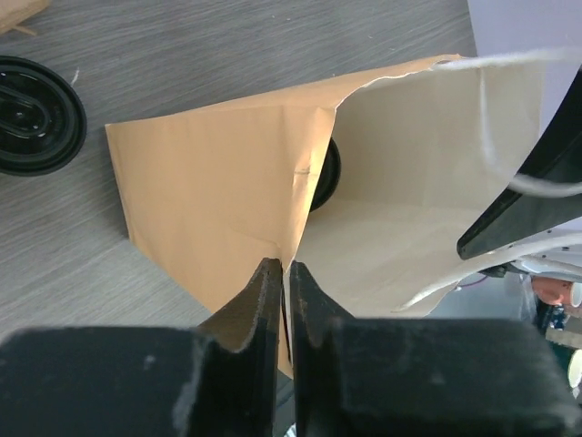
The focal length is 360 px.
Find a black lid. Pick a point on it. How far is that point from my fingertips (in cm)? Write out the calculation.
Where the fingertips would meet: at (283, 264), depth ≈ 14.9 cm
Black lid: at (43, 120), depth ≈ 27.1 cm
Ahead = object depth − fingertip depth = 27.1 − 14.9 = 12.2 cm
Right of the fingertips ≈ -18.8 cm
Down from the fingertips ≈ -9.5 cm
Distance = √(ahead² + right² + down²) = √(12.2² + (-18.8)² + (-9.5)²) = 24.3 cm
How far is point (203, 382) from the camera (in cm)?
3.1
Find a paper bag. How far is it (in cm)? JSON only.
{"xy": [216, 179], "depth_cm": 17.8}
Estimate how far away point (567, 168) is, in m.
0.16
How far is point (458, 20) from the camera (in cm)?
63.8
